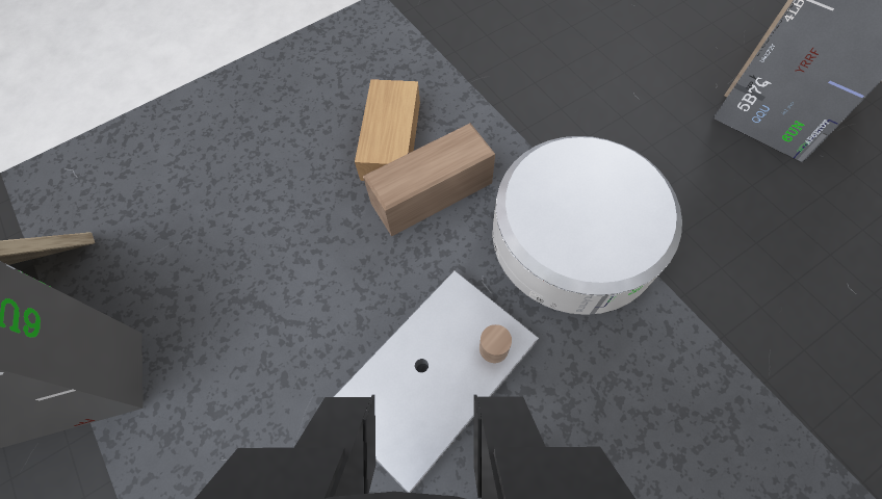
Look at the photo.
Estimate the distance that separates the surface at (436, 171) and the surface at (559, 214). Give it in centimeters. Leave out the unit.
6.3
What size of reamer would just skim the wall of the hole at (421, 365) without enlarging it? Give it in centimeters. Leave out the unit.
0.6
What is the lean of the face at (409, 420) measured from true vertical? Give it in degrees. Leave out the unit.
90
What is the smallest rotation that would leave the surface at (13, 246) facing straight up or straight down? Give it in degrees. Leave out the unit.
90
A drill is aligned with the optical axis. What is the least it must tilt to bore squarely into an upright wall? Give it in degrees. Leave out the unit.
64
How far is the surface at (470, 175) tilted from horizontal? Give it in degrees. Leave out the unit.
90
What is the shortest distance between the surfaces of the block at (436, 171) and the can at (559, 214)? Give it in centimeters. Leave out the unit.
1.1
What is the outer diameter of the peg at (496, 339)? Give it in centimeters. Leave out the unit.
1.3
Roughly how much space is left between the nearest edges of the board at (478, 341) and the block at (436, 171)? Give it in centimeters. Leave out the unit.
3.6
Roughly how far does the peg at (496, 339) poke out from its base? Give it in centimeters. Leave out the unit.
1.5
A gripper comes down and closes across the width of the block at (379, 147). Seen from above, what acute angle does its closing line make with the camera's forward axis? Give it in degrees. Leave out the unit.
85
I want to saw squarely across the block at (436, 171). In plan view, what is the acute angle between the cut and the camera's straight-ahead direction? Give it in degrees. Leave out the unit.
31
